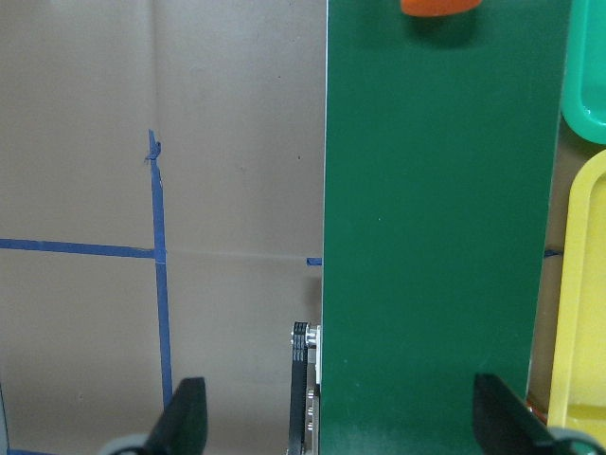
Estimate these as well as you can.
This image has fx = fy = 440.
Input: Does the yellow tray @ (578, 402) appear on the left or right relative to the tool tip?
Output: right
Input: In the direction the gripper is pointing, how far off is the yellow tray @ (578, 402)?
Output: 8.2 in
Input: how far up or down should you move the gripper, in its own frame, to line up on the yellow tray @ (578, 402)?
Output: down by 4.5 in
